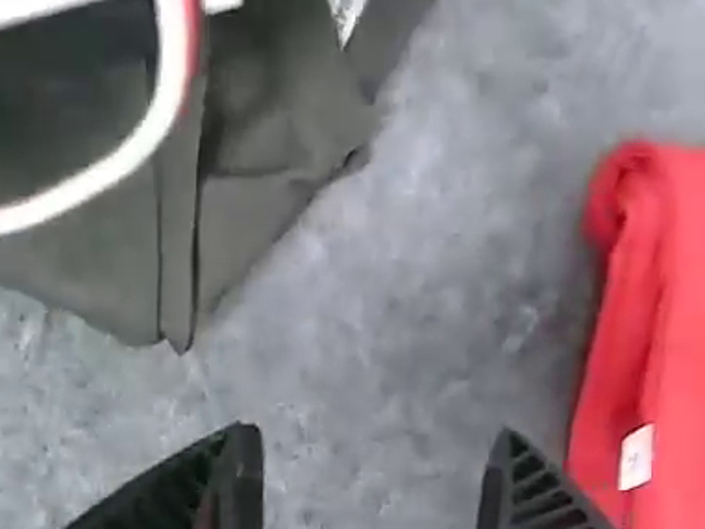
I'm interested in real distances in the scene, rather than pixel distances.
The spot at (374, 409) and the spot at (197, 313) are 6 centimetres apart.
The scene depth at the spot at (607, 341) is 24 centimetres.
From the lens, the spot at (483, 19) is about 25 centimetres away.
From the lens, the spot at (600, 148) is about 26 centimetres away.
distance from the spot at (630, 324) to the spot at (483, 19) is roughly 10 centimetres
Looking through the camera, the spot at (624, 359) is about 24 centimetres away.
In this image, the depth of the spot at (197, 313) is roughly 21 centimetres.
